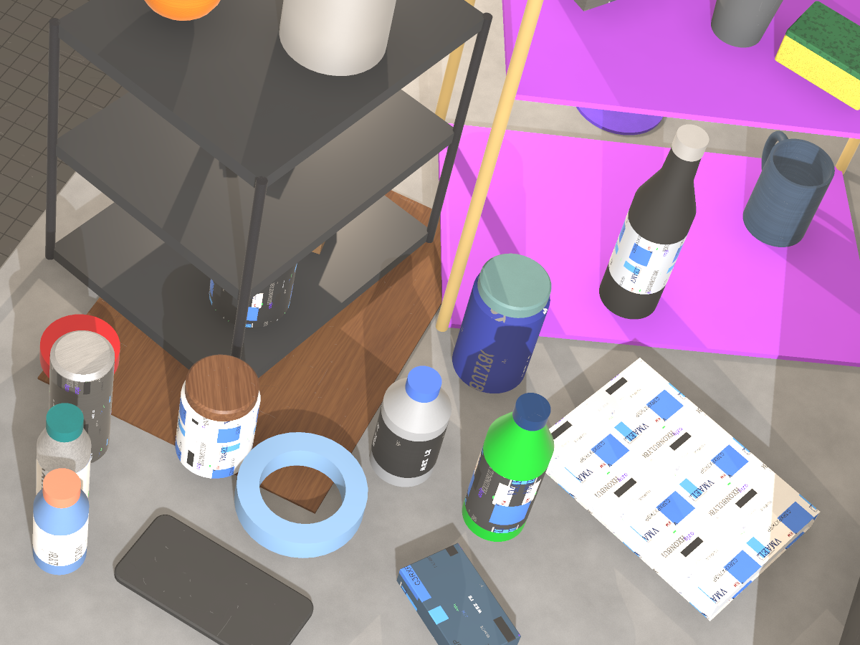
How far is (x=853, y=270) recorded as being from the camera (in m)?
1.941

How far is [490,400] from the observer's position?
1765mm

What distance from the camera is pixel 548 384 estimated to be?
1.789 m

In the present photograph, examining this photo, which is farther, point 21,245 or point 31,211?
point 31,211

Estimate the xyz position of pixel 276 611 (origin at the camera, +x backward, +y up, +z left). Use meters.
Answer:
(-1.580, -0.244, 0.130)

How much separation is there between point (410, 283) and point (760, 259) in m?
0.373

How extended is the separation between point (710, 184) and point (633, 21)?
1.237 feet

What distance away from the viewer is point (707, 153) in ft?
6.596

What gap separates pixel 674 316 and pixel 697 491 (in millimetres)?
222

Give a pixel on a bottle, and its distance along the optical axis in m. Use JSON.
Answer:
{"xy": [509, 470], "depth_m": 1.583}

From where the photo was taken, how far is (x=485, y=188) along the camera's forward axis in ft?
5.397

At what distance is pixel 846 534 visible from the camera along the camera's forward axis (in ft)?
5.710

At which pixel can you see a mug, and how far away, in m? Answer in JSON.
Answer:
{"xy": [787, 190], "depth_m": 1.880}

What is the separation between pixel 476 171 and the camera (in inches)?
76.20

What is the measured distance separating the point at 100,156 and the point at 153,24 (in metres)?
0.150

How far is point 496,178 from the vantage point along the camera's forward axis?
1.935 m

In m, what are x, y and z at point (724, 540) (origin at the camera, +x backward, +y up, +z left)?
(-1.678, -0.195, -0.263)

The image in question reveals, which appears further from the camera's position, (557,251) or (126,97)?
(557,251)

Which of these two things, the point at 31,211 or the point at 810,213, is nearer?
the point at 810,213
